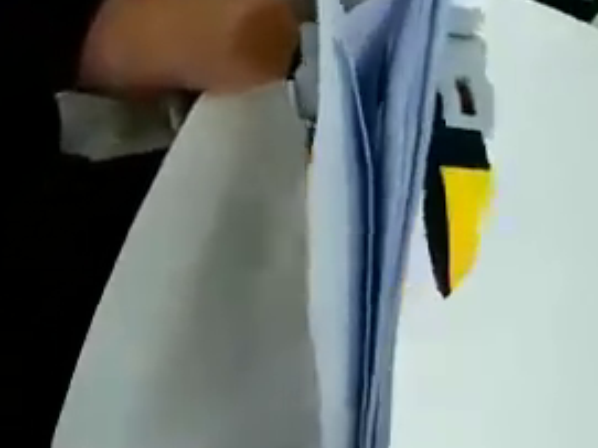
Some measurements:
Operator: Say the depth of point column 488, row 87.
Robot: 0.190 m
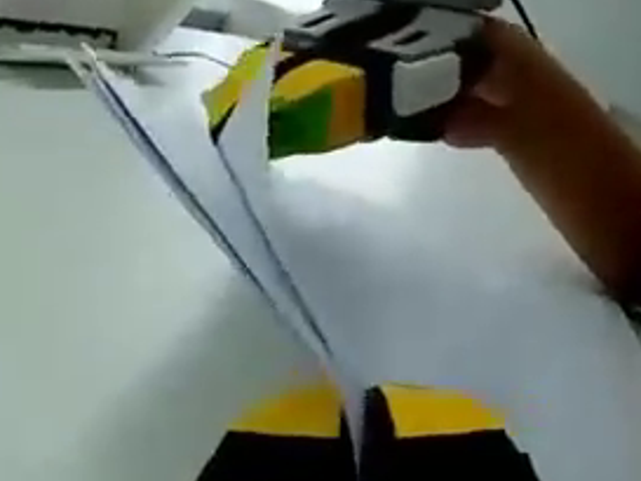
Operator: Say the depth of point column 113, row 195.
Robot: 0.262 m
